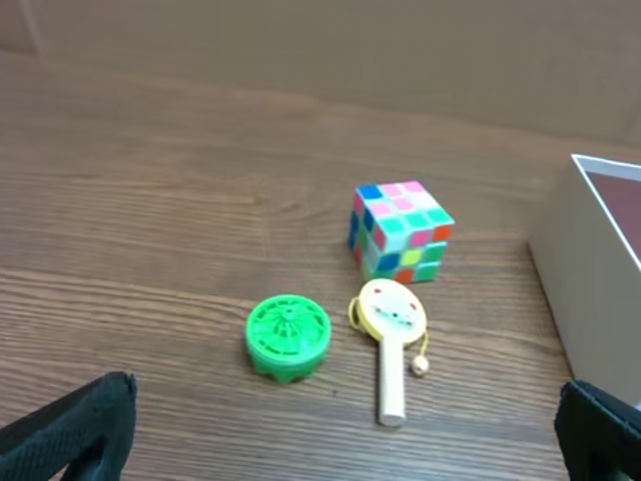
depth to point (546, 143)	55.3 cm
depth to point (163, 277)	32.0 cm
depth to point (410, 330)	28.7 cm
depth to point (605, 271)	26.5 cm
